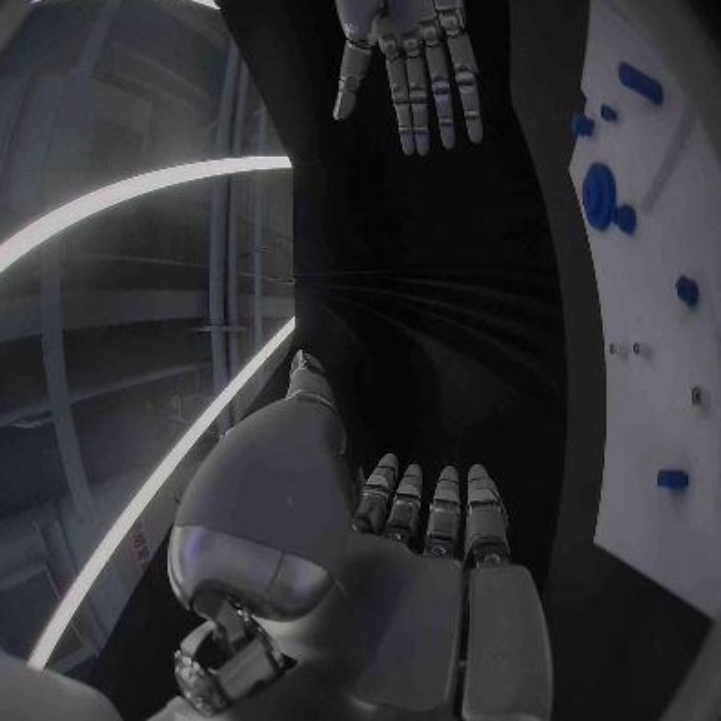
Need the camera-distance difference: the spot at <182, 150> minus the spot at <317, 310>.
About 0.33 meters further away.
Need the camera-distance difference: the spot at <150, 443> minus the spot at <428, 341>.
About 0.72 meters further away.
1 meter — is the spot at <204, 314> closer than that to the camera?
no
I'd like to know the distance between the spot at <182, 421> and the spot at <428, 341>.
About 2.08 meters apart.
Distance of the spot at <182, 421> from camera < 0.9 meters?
no
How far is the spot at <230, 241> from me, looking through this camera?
I'd estimate 1.99 meters.
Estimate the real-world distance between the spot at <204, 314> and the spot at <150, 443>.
Roughly 1.12 meters in a straight line.
